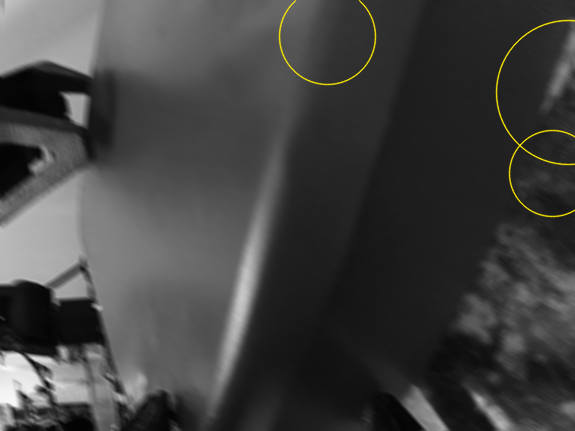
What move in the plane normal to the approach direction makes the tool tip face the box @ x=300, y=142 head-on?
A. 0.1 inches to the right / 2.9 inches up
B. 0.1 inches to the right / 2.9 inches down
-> A
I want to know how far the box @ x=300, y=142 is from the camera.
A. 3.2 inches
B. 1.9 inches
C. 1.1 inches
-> B
